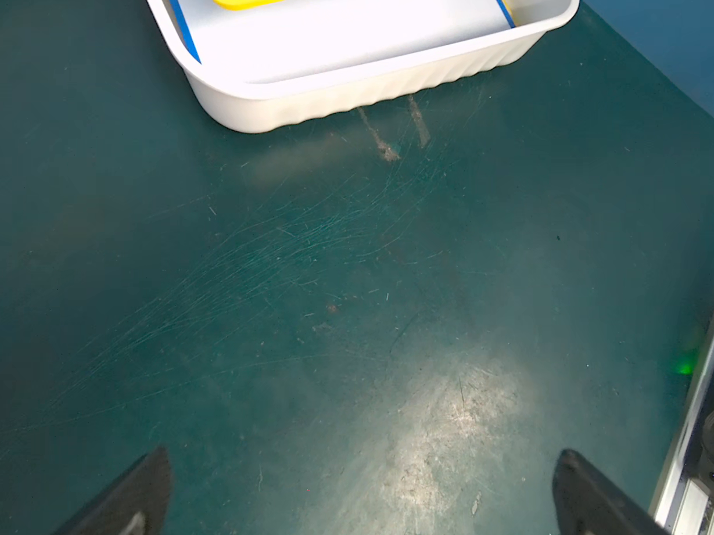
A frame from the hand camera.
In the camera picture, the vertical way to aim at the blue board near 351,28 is up.
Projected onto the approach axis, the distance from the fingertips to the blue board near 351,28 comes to 307 mm.
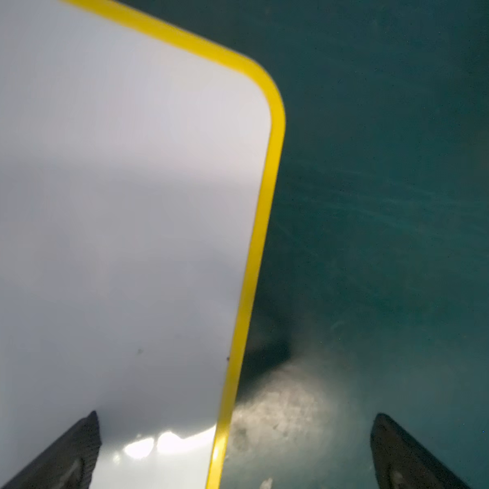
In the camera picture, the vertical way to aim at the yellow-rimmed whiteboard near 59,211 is up.
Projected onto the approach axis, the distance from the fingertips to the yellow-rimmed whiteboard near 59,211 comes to 26 mm.
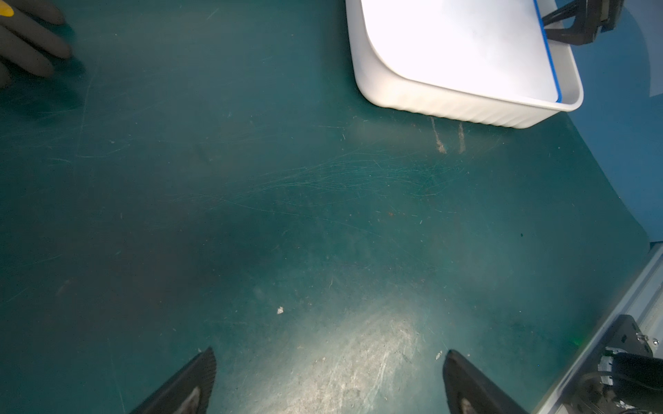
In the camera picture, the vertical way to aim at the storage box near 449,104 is up.
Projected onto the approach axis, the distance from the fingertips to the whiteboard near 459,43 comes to 343 mm.
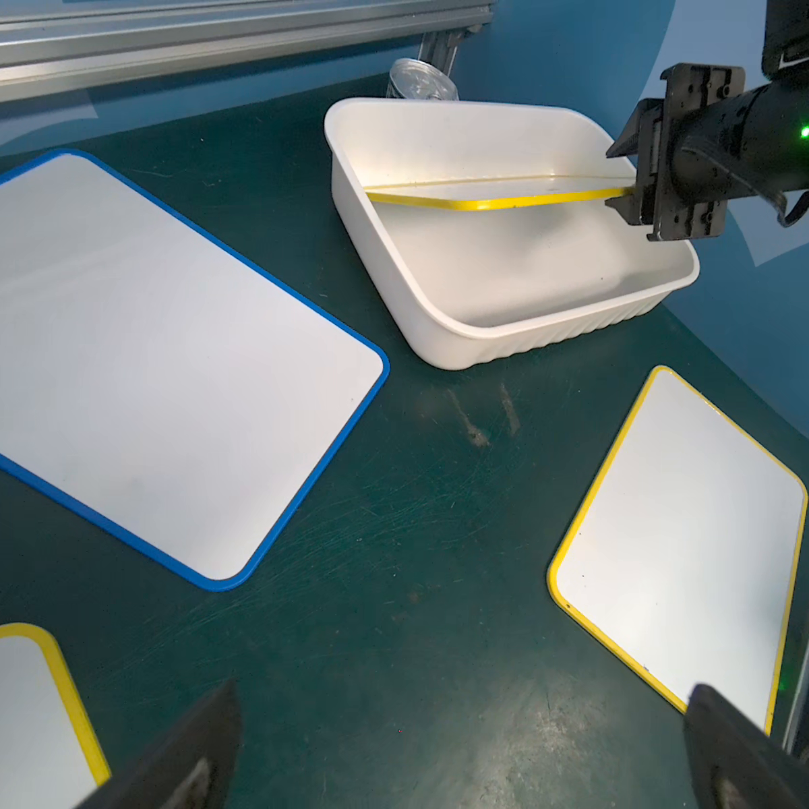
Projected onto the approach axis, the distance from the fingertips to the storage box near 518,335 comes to 293 mm.
